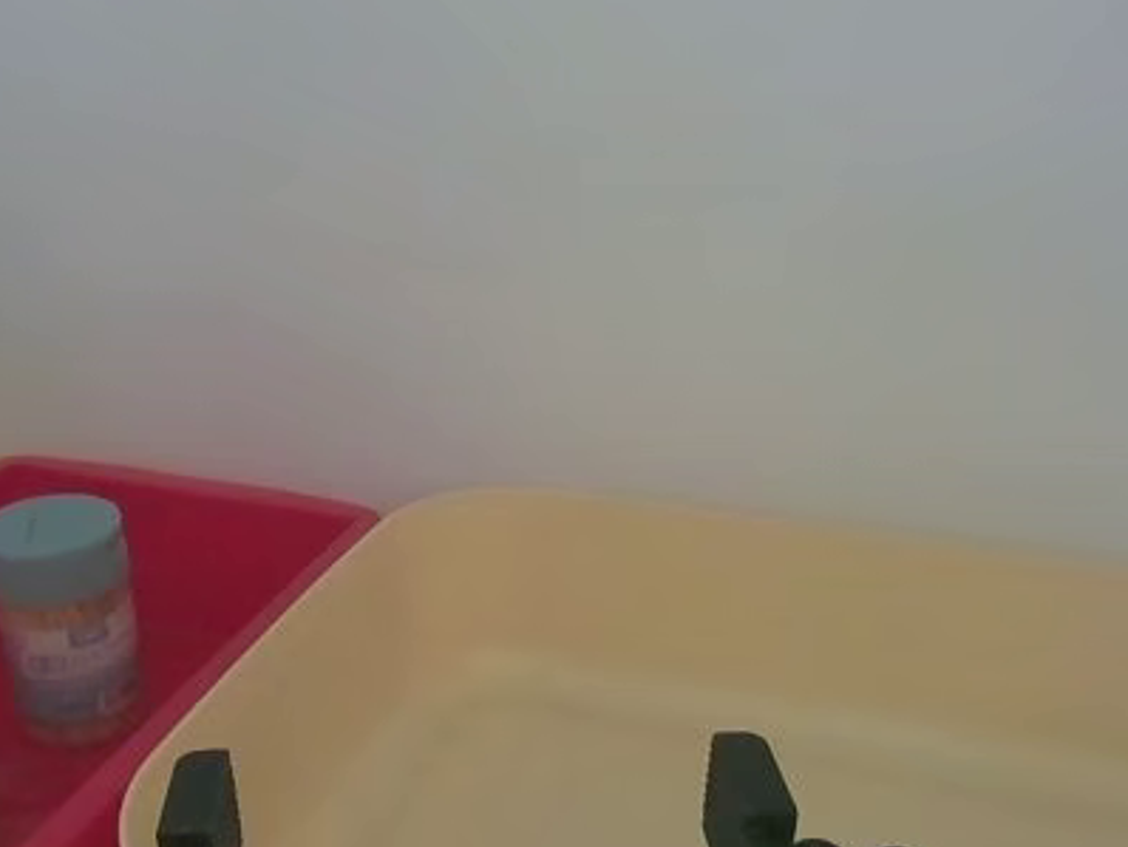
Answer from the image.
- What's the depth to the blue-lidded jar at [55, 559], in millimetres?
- Maybe 360 mm.
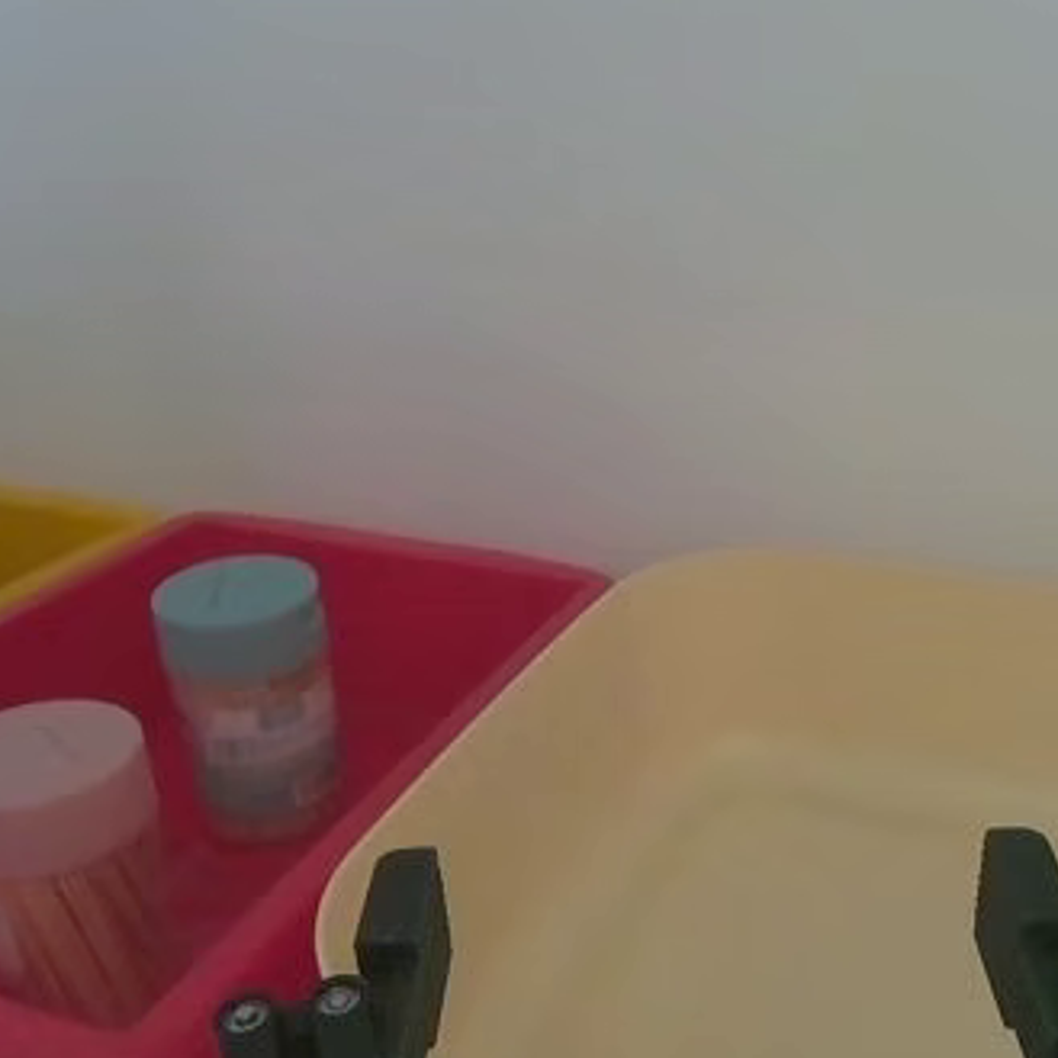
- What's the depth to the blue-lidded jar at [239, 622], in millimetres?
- Maybe 360 mm.
